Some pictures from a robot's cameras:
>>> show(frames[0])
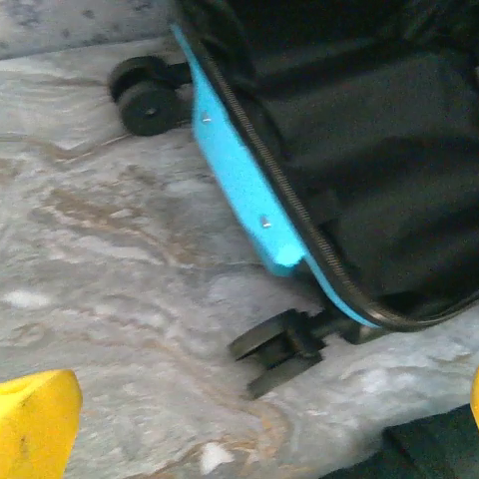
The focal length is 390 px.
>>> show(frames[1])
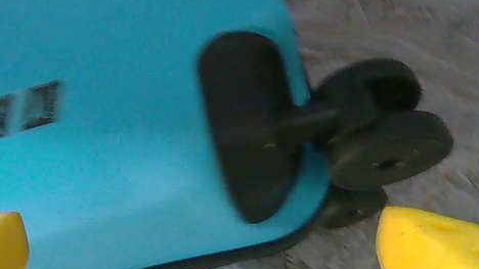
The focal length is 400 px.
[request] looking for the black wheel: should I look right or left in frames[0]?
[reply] left
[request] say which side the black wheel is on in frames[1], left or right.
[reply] right
